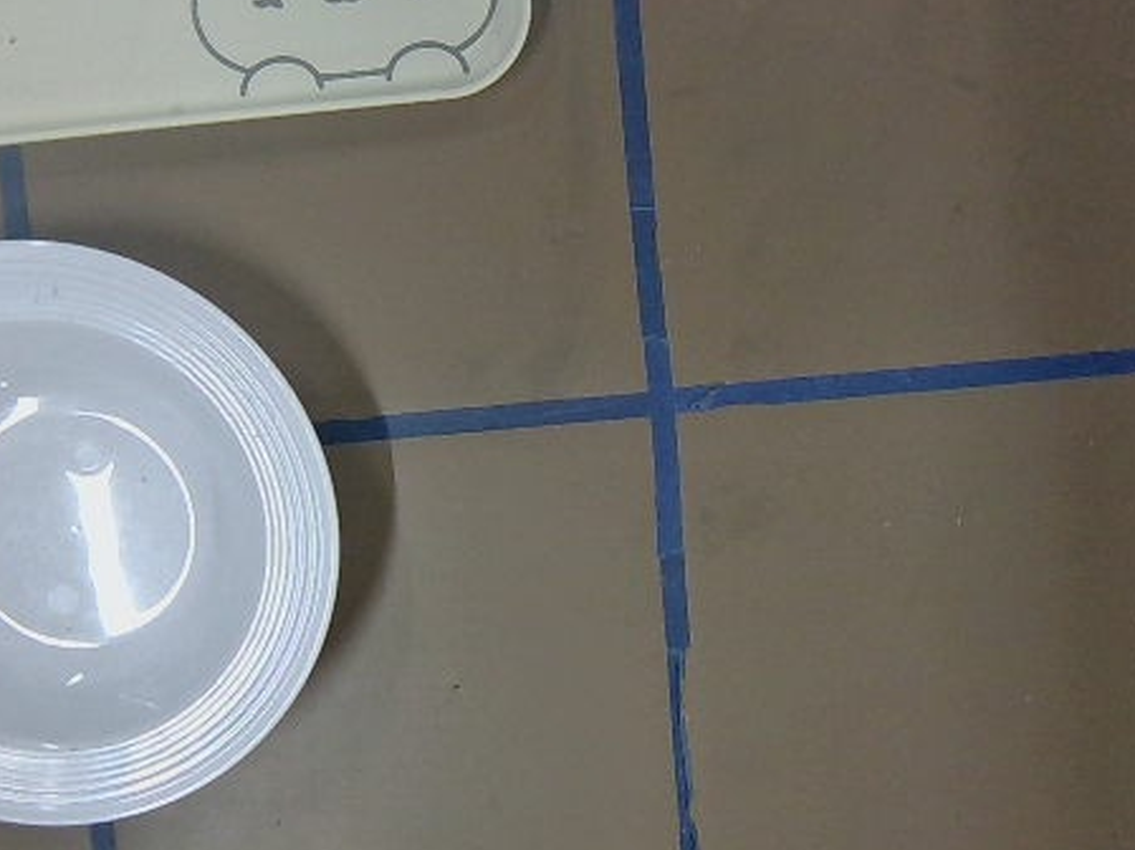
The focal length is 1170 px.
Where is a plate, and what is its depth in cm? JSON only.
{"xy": [77, 514], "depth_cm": 46.5}
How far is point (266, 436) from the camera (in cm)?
44.4
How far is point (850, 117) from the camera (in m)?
0.460
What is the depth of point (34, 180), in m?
0.453
